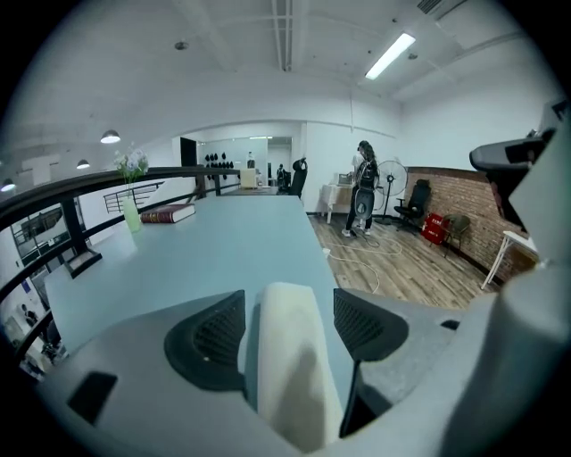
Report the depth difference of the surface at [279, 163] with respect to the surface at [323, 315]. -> 4.40 m
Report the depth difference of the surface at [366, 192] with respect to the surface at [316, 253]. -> 1.44 m
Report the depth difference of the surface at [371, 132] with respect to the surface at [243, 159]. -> -1.62 m
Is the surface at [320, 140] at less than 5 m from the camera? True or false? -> true
